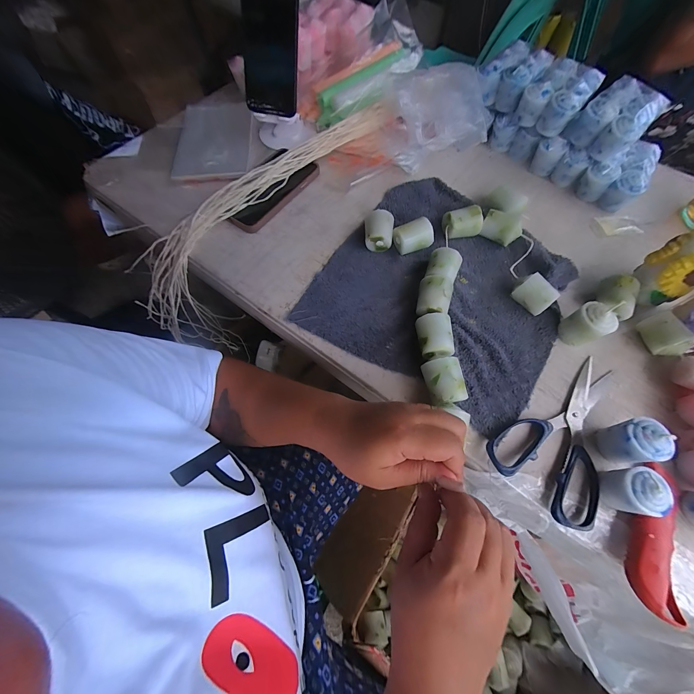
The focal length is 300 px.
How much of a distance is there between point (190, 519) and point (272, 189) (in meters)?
0.420

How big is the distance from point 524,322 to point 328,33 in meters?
0.589

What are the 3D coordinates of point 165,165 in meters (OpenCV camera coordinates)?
(-0.287, -0.288, 0.471)

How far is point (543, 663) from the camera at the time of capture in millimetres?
496

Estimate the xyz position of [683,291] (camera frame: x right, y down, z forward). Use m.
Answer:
(0.384, -0.063, 0.339)

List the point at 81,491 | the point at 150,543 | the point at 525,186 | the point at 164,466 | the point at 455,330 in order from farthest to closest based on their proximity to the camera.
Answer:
the point at 525,186
the point at 455,330
the point at 164,466
the point at 150,543
the point at 81,491

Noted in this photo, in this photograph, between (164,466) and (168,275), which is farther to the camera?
(168,275)

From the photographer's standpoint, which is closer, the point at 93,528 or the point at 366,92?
the point at 93,528

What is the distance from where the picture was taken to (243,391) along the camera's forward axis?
30.8 centimetres

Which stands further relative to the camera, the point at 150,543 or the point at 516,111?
the point at 516,111

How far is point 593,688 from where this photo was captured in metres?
0.466

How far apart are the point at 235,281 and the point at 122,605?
0.320 m

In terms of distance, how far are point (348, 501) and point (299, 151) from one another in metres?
0.543

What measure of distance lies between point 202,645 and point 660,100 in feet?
2.463

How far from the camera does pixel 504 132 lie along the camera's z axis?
0.467 metres

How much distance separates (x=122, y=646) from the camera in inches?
5.95

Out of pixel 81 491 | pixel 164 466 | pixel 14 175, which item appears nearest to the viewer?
pixel 81 491

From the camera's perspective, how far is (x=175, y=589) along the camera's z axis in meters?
0.178

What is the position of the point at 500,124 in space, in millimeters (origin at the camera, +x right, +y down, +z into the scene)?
(239, -346, 462)

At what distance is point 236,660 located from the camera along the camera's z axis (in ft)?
0.600

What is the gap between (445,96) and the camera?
0.414 m

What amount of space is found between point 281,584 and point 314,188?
485 mm

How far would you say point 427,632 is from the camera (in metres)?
0.169
